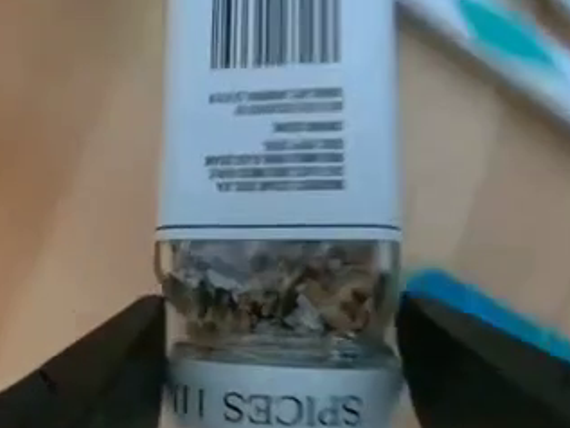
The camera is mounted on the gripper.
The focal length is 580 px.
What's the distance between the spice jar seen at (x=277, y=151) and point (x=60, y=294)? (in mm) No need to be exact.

About 56 mm

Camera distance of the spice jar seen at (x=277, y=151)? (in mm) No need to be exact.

About 92 mm

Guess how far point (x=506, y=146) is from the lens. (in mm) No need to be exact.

About 121 mm

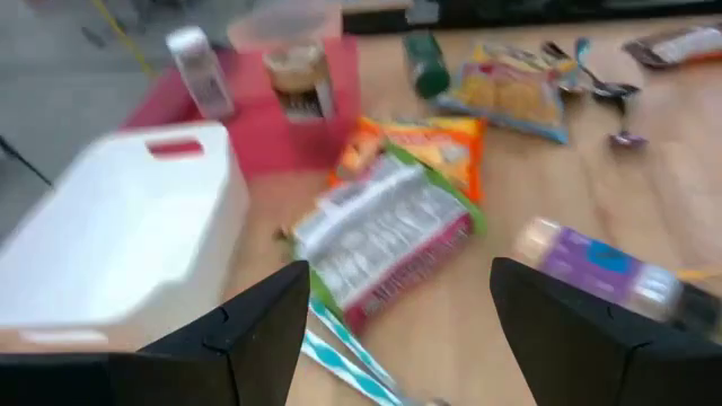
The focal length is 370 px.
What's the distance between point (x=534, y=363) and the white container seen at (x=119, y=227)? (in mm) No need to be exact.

About 390 mm

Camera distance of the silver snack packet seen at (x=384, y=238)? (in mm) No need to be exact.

About 266 mm

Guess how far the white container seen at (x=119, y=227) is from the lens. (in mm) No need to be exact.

About 356 mm

